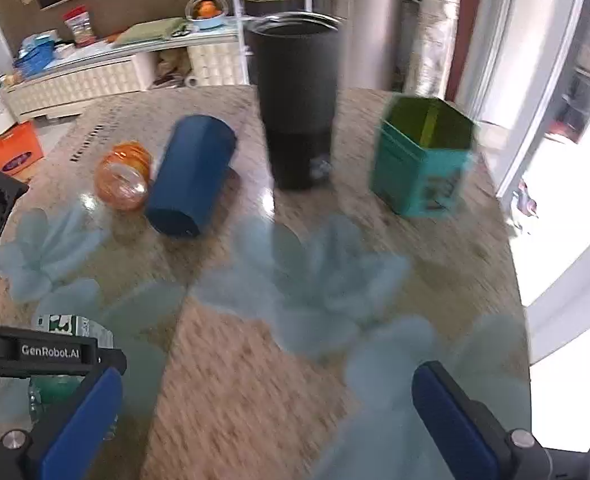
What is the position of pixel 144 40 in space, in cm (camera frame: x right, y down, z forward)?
(-75.5, -105.8, 147.2)

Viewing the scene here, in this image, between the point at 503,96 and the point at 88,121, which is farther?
the point at 503,96

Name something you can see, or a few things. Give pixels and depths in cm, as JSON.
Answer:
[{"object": "tall black tumbler", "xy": [296, 94], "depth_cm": 25.9}, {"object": "blue cup", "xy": [189, 174], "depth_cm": 30.6}, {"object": "green square cup", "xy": [423, 158], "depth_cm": 27.8}, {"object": "orange cup", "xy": [120, 174], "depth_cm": 32.4}, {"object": "granite table", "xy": [267, 389], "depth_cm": 24.9}]

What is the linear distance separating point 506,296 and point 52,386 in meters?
0.378

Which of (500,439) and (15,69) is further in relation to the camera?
(15,69)

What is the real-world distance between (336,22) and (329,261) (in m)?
0.210

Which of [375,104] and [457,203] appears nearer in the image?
[457,203]

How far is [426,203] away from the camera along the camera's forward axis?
325 millimetres

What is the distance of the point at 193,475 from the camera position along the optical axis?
0.207 metres

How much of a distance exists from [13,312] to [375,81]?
5.245 ft

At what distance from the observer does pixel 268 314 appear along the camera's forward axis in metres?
0.286

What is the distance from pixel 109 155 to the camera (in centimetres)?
33.1

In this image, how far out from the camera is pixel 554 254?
117.2 centimetres

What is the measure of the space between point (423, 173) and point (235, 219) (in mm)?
187

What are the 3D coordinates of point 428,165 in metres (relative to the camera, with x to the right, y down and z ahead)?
(0.117, -0.066, 0.284)

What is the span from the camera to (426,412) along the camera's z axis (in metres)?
0.098

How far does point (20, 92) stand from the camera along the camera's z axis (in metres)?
1.622

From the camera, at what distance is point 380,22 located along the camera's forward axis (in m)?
1.232
